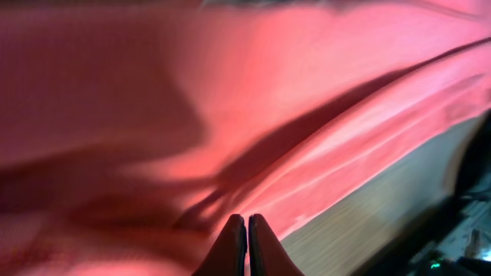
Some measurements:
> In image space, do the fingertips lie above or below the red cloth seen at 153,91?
In the camera image, the fingertips are below the red cloth seen at 153,91.
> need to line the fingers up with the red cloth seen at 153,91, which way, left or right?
Left, as far as I can tell.
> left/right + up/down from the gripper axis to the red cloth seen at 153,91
Shift 3.9 centimeters left and 4.4 centimeters up.
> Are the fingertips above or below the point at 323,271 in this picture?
The fingertips appear above the point at 323,271 in the picture.
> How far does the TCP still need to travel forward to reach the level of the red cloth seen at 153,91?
Approximately 3.3 centimeters.
